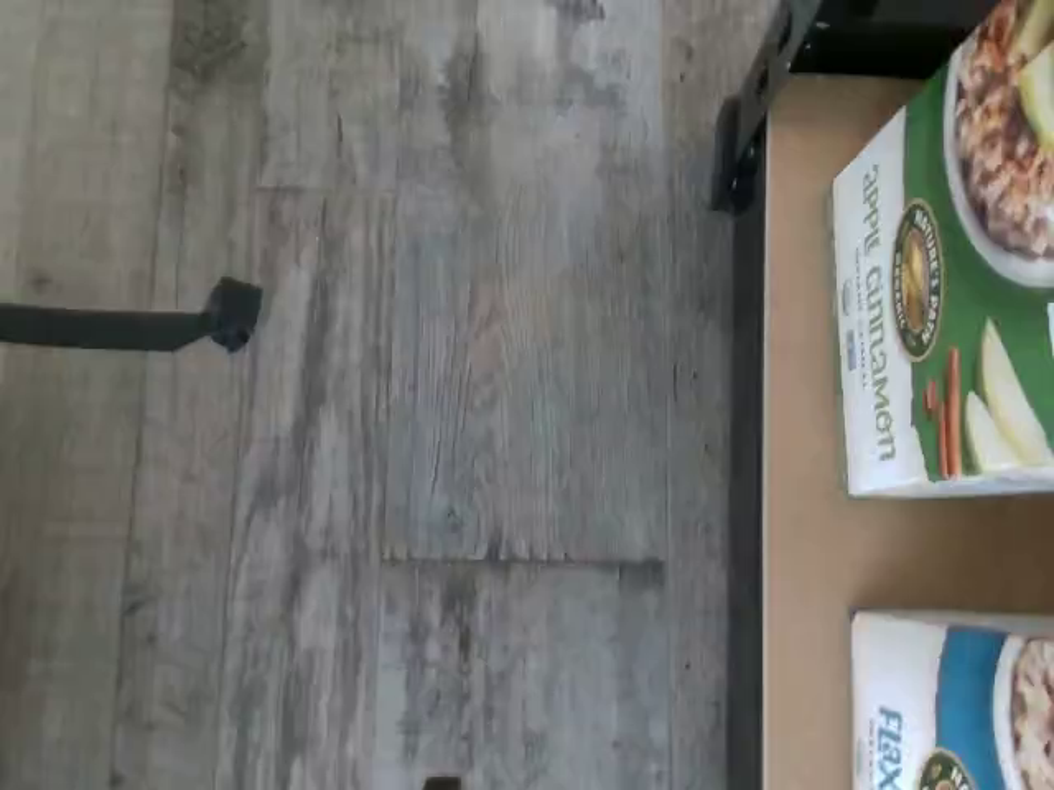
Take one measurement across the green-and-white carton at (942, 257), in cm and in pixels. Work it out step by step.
Real size ≈ 12.8 cm
Edges: (942, 69), (942, 494)
Apparent size = 494 - 69 = 425 px
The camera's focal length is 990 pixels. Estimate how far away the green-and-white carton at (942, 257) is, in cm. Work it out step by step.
Depth = focal length * real size / apparent size = 990 * 12.8 / 425 = 29.8 cm
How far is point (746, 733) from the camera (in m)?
0.409
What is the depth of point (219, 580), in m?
0.456
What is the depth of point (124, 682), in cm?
44.9
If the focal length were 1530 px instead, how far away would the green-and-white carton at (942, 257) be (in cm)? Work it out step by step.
Depth = focal length * real size / apparent size = 1530 * 12.8 / 425 = 46.1 cm
